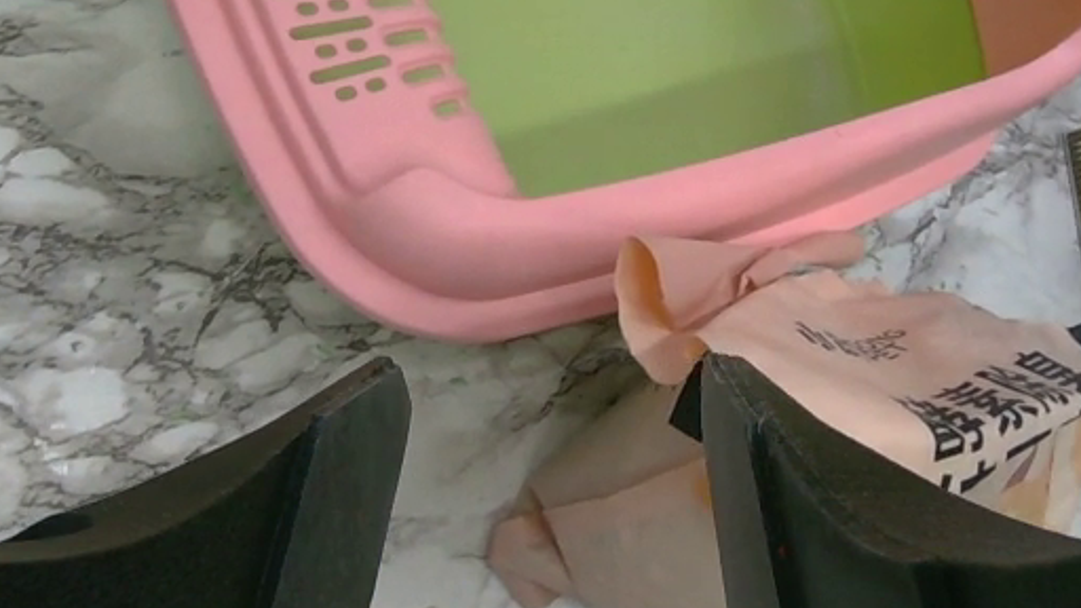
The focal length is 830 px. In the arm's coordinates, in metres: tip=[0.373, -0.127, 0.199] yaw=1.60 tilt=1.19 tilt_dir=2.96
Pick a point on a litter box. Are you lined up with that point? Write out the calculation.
Litter box: at (649, 7)
Going straight down, the gripper lands at: (339, 436)
Error right in the picture: about 0.132 m
Error up in the picture: about 0.210 m
Picture right, in the arm's axes = (cos(yaw), sin(yaw)) = (cos(1.60), sin(1.60)) = (-0.029, 1.000)
Picture up, in the arm's axes = (-sin(yaw), cos(yaw)) = (-1.000, -0.029)
Move = error right * picture right + error up * picture up = 0.132 * (-0.029, 1.000) + 0.210 * (-1.000, -0.029) = (-0.214, 0.126) m
New position = tip + move = (0.373, -0.127) + (-0.214, 0.126) = (0.159, -0.001) m
Distance to move = sqrt((-0.214)^2 + 0.126^2) = 0.248 m
Lined up (within 0.02 m)? 0.248 >= 0.02, so no
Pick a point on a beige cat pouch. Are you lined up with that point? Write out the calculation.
Beige cat pouch: at (923, 397)
Going straight down, the gripper lands at: (339, 436)
Error right in the picture: about 0.109 m
Error up in the picture: about 0.001 m
Picture right, in the arm's axes = (cos(yaw), sin(yaw)) = (cos(1.60), sin(1.60)) = (-0.029, 1.000)
Picture up, in the arm's axes = (-sin(yaw), cos(yaw)) = (-1.000, -0.029)
Move = error right * picture right + error up * picture up = 0.109 * (-0.029, 1.000) + 0.001 * (-1.000, -0.029) = (-0.004, 0.109) m
New position = tip + move = (0.373, -0.127) + (-0.004, 0.109) = (0.369, -0.018) m
Distance to move = sqrt((-0.004)^2 + 0.109^2) = 0.109 m
Lined up (within 0.02 m)? 0.109 >= 0.02, so no
